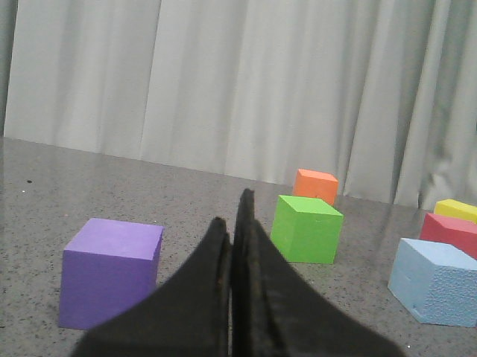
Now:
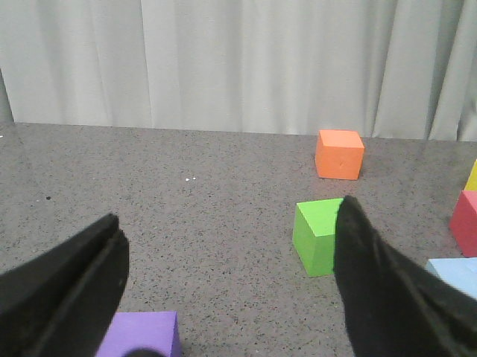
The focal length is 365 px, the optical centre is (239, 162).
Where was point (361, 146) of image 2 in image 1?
[335, 181]
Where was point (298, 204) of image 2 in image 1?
[280, 196]
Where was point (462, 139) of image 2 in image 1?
[423, 208]
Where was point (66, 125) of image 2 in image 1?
[55, 146]
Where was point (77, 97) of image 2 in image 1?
[74, 120]
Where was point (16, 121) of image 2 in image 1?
[5, 136]
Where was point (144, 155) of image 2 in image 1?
[129, 173]
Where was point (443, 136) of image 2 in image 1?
[406, 202]
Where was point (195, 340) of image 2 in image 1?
hidden
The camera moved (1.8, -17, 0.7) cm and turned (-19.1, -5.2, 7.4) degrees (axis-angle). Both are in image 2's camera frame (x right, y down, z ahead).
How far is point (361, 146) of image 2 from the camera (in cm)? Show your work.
Same point in image 1: (335, 181)
Lens distortion: small
With the camera's turn undone = (335, 181) rotated by (19.1, 5.2, -7.4) degrees = (370, 39)
Parallax in y = 39 - 146 = -107 px
Pixels from centre = 39 - 162 = -123 px
Depth = (focal length * move down - pixels from centre * move ahead) / parallax = (365 * (-17) - (-123) * 0.7) / (-107) = (-6205 - (-86.1)) / (-107) = -6118.9 / (-107) = 57.2 cm
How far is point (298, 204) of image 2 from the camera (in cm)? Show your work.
Same point in image 1: (280, 196)
Lens distortion: small
With the camera's turn undone = (280, 196) rotated by (19.1, 5.2, -7.4) degrees = (312, 64)
Parallax in y = 64 - 204 = -140 px
Pixels from centre = 64 - 162 = -98 px
Depth = (focal length * move down - pixels from centre * move ahead) / parallax = (365 * (-17) - (-98) * 0.7) / (-140) = (-6205 - (-68.6)) / (-140) = -6136.4 / (-140) = 43.8 cm
